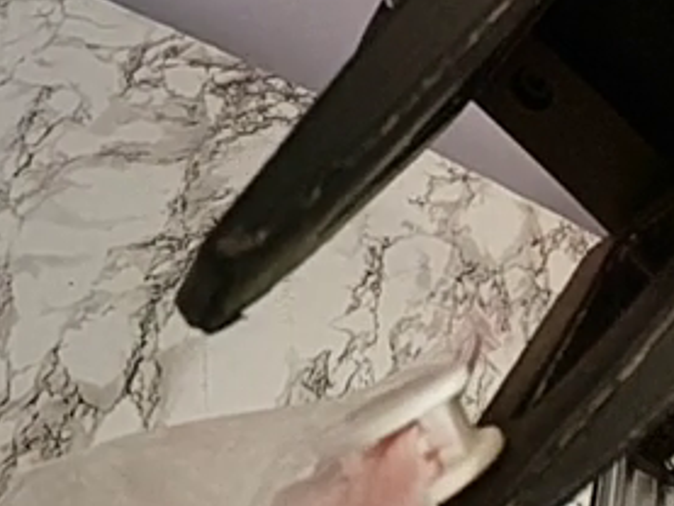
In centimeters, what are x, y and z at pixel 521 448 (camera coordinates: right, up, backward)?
(1.8, -1.9, -7.8)

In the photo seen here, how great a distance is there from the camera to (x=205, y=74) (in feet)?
2.485

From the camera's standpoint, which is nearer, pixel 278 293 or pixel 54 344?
pixel 54 344

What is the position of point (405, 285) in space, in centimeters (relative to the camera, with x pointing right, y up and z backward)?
(5.3, -2.5, -63.5)

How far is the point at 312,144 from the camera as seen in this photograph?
0.070m

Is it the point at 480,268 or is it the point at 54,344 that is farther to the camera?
the point at 480,268

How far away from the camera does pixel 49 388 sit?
0.460 metres

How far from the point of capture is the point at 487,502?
0.242 feet

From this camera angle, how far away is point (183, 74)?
74.6 centimetres

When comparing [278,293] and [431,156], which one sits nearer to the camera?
[278,293]

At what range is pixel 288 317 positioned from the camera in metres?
0.568

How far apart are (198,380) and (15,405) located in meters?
0.115

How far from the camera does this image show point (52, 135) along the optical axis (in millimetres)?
621

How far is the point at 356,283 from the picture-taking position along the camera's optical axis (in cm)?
61.5

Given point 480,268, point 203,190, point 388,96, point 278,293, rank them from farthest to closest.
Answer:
point 480,268 > point 203,190 > point 278,293 > point 388,96

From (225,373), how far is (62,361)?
0.103 metres

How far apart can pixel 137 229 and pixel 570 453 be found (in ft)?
1.764

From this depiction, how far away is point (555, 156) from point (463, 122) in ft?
2.215

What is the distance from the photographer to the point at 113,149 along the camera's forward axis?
2.080 feet

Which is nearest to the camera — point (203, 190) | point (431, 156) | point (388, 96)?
point (388, 96)

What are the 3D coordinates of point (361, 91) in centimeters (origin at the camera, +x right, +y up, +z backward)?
(0.2, 1.4, -7.1)
